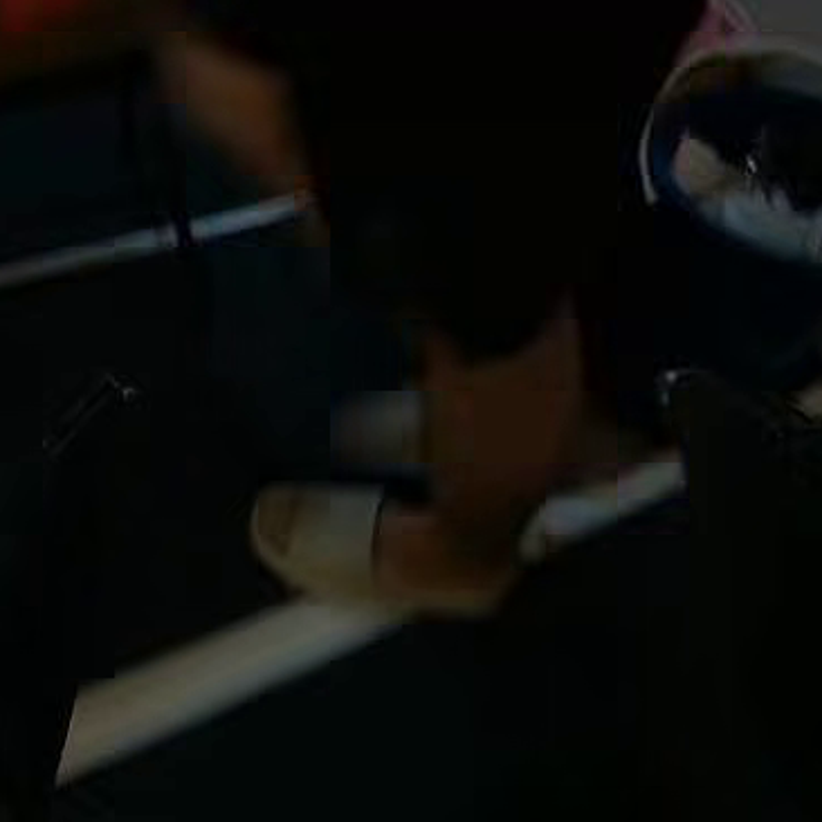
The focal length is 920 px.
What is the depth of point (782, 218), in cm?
92.9
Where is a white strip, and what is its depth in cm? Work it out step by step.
Position in the image: (167, 697)
Edge pixels: (202, 641), (233, 708)
Size in pixels = √((233 - 202)² + (708 - 641)²) = 74 px
True size ≈ 6.8 cm
Depth = focal length · true size / size in pixels = 920 · 6.8 / 74 = 84.5 cm
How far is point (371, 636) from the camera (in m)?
0.892
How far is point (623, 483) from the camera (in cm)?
101.5
